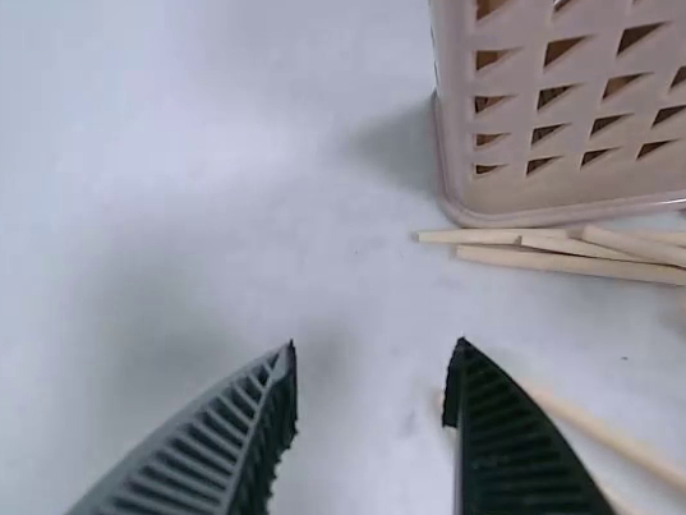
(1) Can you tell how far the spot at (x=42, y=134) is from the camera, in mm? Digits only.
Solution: 268
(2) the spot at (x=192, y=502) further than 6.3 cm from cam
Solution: yes
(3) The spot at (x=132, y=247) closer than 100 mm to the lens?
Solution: no
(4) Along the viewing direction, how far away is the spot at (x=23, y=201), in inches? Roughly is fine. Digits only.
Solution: 10
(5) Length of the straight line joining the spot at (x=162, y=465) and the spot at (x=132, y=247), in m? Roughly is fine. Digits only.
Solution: 0.16
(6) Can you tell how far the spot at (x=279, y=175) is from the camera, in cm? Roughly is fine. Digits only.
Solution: 23
